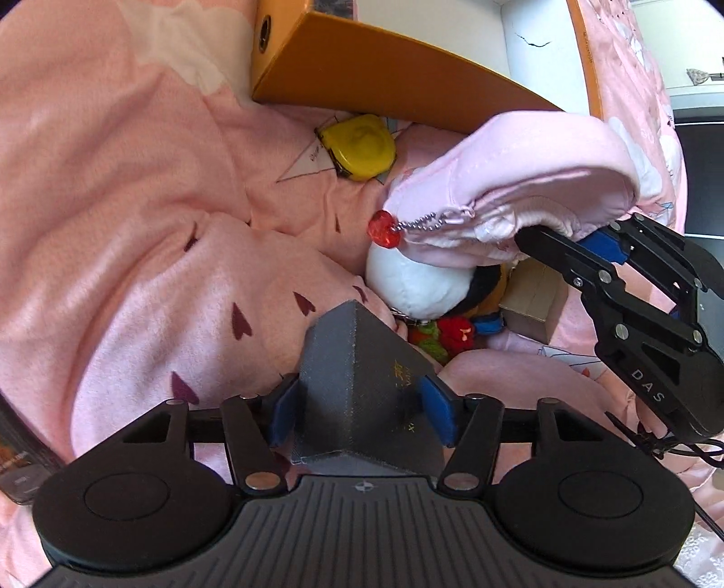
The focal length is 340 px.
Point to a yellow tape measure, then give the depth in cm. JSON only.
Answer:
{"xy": [360, 147], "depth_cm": 23.3}

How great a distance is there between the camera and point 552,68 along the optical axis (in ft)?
0.83

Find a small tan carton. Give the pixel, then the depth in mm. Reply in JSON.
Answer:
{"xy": [534, 299], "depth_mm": 242}

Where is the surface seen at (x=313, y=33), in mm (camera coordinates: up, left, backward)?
(121, 22, -114)

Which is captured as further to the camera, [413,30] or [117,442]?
[413,30]

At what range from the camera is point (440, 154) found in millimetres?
273

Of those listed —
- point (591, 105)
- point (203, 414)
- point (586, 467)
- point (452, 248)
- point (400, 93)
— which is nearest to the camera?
point (586, 467)

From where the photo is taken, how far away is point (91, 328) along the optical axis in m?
0.10

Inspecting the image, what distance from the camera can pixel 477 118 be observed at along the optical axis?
0.23m

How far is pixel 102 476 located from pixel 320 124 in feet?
0.80

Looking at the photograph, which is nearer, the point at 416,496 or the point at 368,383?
the point at 416,496

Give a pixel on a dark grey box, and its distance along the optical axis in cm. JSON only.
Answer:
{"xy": [362, 385], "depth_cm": 12.7}

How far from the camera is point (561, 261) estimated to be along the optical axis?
0.15m

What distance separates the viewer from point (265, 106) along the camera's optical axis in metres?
0.19

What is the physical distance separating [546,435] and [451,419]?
0.04 meters

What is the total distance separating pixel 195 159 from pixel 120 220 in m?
0.05

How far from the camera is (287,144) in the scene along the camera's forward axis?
8.05 inches

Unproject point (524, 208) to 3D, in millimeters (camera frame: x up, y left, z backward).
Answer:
(42, -72, -134)

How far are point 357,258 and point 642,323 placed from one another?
19.6 cm

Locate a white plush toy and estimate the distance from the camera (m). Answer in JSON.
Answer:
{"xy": [416, 285], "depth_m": 0.207}

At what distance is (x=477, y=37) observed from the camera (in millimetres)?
273
